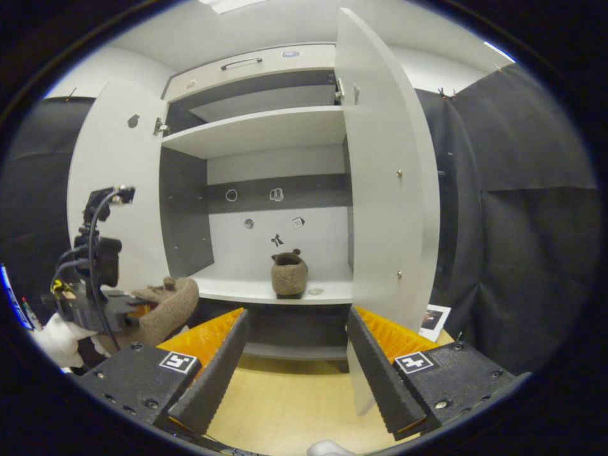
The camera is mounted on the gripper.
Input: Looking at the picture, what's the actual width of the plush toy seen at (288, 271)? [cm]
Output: 7.8 centimetres
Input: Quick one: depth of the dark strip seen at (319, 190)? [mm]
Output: 643 millimetres
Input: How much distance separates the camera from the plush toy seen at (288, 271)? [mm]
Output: 407 millimetres
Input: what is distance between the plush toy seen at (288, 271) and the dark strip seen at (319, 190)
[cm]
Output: 35.1 centimetres
